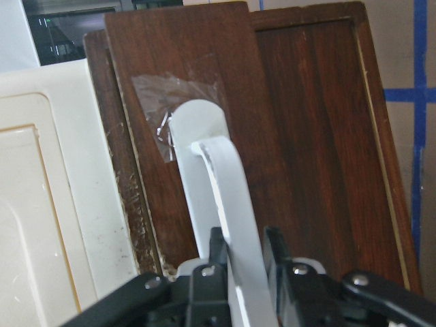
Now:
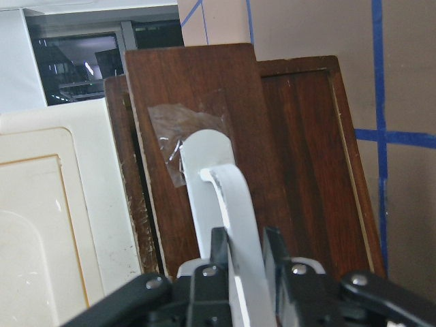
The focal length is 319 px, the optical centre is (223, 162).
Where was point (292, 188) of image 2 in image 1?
[309, 160]
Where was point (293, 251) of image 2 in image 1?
[311, 233]
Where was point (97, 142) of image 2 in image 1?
[78, 109]
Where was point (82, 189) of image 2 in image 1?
[64, 164]
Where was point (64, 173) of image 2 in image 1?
[41, 145]
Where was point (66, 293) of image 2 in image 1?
[50, 283]
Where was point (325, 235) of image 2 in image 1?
[348, 214]
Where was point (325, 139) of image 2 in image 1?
[348, 102]
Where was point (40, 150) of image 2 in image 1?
[12, 118]
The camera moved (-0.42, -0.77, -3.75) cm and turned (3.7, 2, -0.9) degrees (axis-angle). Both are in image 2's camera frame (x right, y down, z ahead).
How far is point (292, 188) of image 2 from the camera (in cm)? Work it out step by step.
In image 1: (309, 160)
Lens distortion: small
With the camera's turn undone = (309, 160) rotated by (-3.7, -2, 0.9) degrees = (297, 182)
Shift in y = 182 − 188 = -6 px, too small to triangulate
Depth ≈ 27.3 cm
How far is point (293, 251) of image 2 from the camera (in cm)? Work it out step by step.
In image 1: (311, 233)
Lens distortion: small
With the camera's turn undone = (311, 233) rotated by (-3.7, -2, 0.9) degrees = (299, 256)
Shift in x = 299 − 293 = 6 px, too small to triangulate
Depth ≈ 26.7 cm
